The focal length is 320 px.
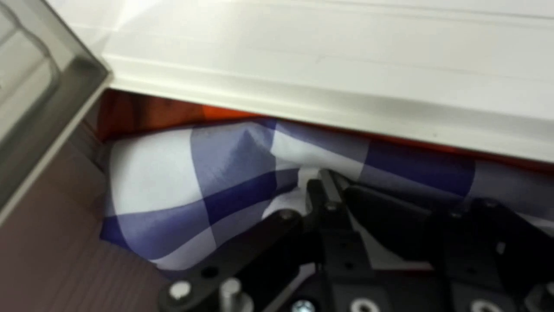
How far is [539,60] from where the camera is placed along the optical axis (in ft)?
0.358

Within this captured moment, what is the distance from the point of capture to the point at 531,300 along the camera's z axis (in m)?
0.094

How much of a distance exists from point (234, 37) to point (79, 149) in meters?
0.114

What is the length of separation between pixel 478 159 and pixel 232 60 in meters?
0.113

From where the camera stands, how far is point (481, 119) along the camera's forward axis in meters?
0.104

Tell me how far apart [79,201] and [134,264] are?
0.081m

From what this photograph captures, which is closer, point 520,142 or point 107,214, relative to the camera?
point 520,142

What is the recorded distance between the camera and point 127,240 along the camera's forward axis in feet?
0.582

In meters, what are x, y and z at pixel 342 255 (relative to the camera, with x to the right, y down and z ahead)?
(0.019, 0.029, 0.093)

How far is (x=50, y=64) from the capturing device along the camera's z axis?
0.412 ft

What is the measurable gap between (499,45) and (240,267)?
0.117 meters

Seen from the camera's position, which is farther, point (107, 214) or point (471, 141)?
point (107, 214)

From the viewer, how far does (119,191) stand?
0.578ft

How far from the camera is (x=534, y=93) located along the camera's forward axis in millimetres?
104

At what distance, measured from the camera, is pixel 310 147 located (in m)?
0.151

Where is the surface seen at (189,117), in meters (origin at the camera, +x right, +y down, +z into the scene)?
(-0.048, -0.021, 0.172)

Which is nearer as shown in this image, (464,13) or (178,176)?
(464,13)
